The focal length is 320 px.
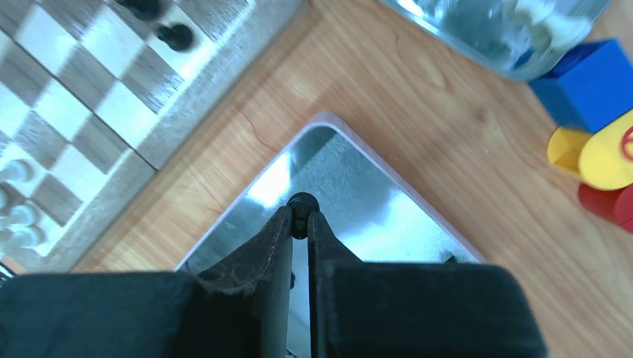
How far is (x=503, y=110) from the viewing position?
20.6 cm

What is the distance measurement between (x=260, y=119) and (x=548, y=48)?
18.3 cm

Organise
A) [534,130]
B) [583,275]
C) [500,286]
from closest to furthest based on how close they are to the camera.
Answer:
[500,286], [534,130], [583,275]

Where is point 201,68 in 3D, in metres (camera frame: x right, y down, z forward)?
(-0.067, -0.065, 0.191)

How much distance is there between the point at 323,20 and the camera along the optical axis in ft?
0.658

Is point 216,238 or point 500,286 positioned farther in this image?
point 216,238

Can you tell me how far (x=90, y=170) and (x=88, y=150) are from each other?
0.014 metres

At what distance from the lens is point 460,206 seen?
0.746 ft

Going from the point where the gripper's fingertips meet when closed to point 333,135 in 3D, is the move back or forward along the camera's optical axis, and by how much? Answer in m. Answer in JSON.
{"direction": "forward", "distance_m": 0.069}

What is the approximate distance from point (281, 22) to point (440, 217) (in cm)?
16.2

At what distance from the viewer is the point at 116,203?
22.1 cm

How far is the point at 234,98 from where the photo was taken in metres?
0.217

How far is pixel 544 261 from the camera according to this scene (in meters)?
0.233

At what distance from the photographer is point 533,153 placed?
0.212 meters

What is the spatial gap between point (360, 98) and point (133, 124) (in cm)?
14.8

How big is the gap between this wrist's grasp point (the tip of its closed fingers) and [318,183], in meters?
0.080

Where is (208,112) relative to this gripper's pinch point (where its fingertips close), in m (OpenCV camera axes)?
(-0.059, -0.058, 0.050)

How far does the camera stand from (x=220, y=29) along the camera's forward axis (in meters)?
0.183

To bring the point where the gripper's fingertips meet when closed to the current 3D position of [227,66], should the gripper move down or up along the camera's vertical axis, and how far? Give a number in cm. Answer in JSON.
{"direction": "up", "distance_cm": 8.3}

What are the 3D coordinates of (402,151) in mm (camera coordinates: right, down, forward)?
(61, -17, 220)

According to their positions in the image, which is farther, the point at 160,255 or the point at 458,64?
the point at 160,255

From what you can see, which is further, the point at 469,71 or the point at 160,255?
the point at 160,255

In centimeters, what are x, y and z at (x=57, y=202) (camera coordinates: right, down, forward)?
(-18.2, 1.8, 22.6)

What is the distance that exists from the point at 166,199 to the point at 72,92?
9.3cm

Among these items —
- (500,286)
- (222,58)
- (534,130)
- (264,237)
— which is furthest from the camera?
(534,130)

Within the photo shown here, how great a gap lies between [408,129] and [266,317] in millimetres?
177

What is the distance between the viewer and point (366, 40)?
20.2 centimetres
